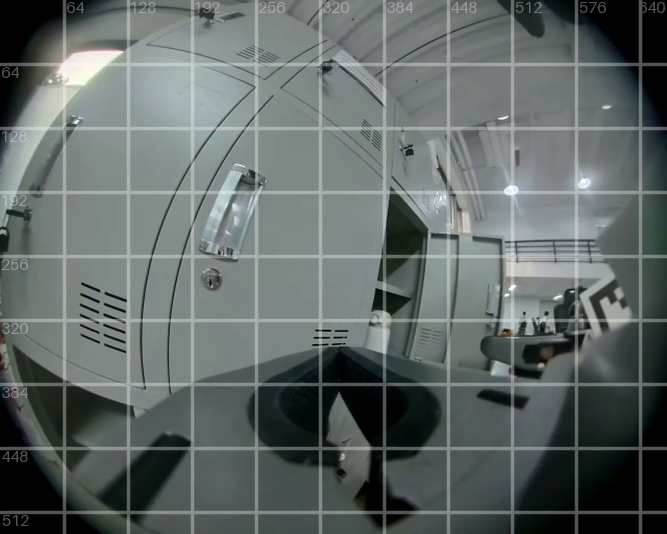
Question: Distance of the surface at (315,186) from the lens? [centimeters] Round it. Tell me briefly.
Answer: Somewhere near 21 centimetres.

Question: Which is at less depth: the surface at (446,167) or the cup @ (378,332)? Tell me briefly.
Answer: The cup @ (378,332), I think.

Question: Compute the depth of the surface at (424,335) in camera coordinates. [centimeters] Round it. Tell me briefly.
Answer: The surface at (424,335) sits about 42 centimetres away.

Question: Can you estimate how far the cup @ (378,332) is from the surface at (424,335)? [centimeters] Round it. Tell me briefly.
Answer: It's about 17 centimetres.

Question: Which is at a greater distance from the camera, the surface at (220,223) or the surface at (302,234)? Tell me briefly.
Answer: That's the surface at (302,234).

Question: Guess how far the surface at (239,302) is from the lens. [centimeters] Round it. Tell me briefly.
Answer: That's 15 centimetres.

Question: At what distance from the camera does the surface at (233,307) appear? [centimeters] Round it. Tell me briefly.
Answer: About 15 centimetres.

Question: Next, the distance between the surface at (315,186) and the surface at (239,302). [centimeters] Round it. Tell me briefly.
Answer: Looks like 18 centimetres.

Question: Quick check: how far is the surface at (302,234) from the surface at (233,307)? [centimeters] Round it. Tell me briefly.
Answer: Straight line: 12 centimetres.

